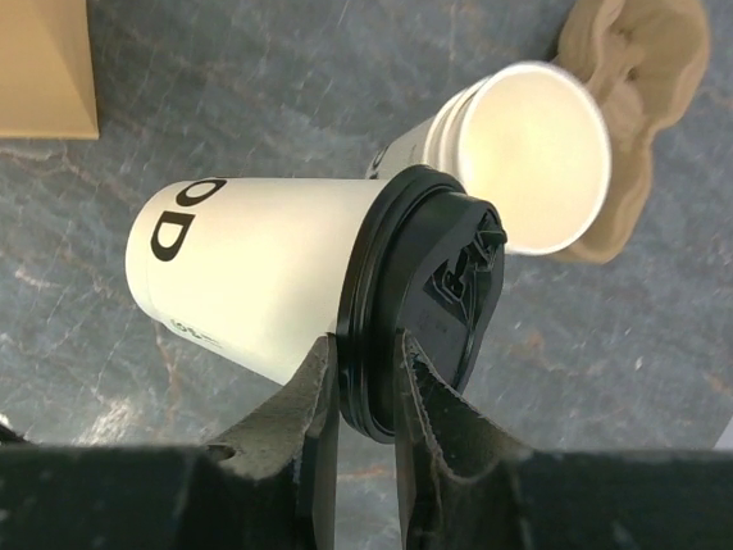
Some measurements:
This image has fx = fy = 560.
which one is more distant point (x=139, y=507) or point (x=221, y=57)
point (x=221, y=57)
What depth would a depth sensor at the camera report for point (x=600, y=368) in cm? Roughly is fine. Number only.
48
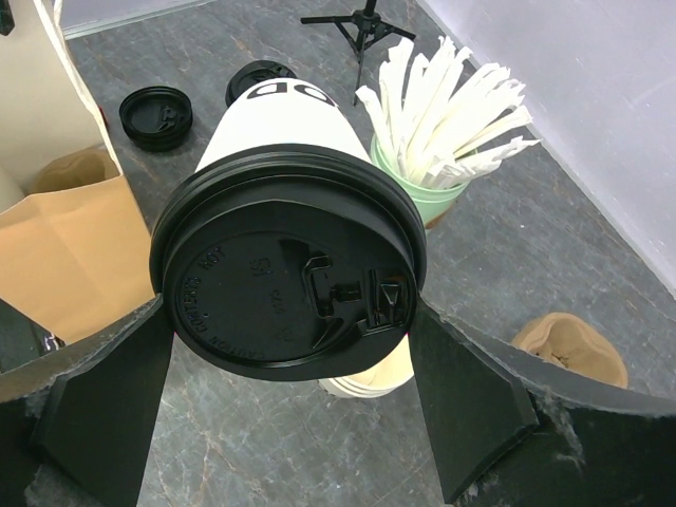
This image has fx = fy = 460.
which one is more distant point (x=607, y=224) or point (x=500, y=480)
point (x=607, y=224)
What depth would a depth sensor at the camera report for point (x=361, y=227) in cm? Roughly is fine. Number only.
13
